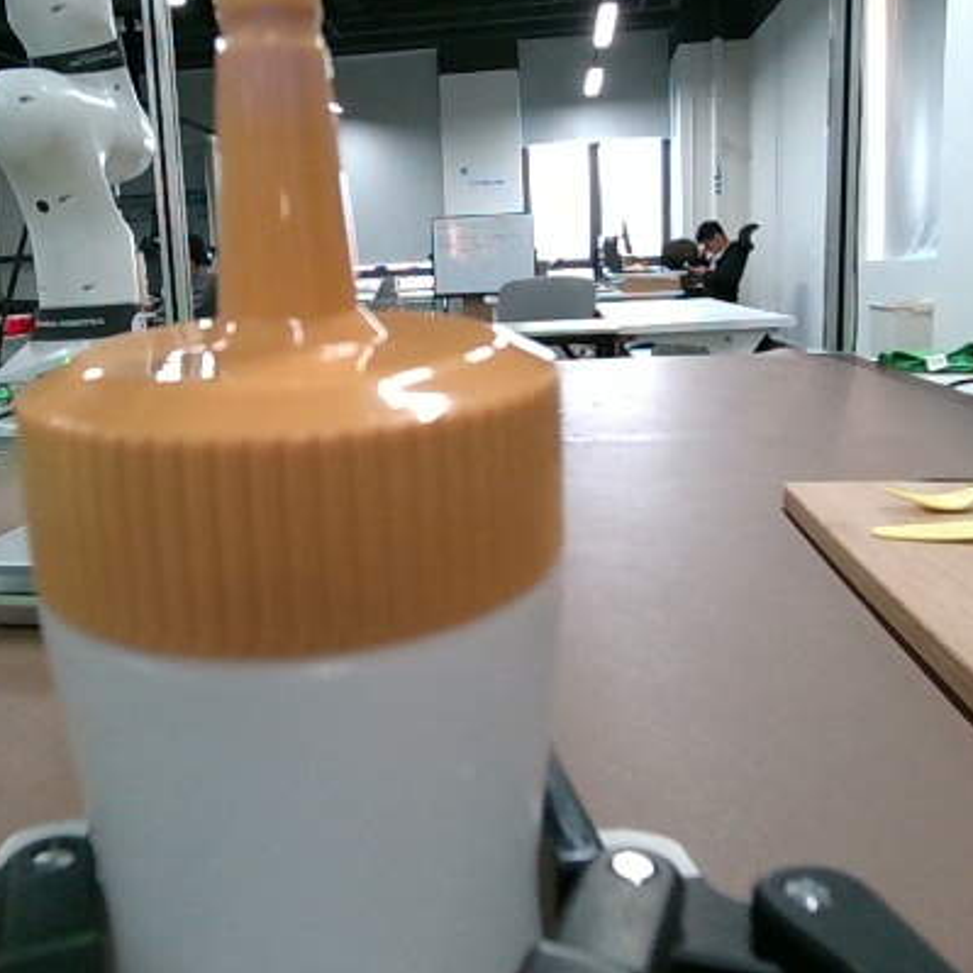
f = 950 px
Q: fingertips to the bottle at 296,771 under 3 cm? (yes/no)
A: No.
